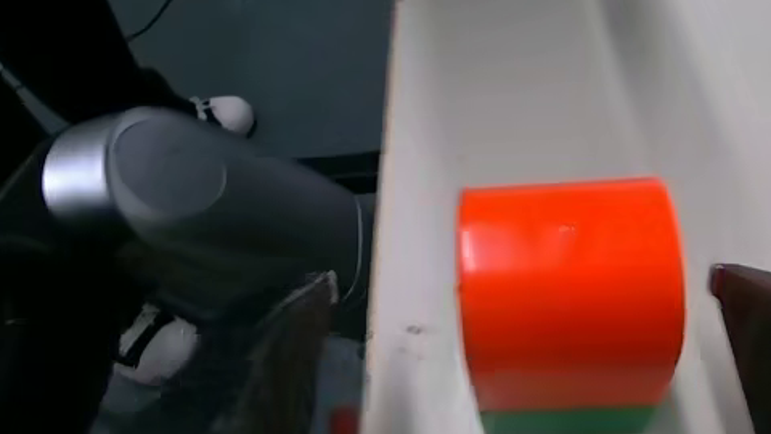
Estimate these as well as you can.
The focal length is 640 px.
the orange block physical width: 0.030 m.
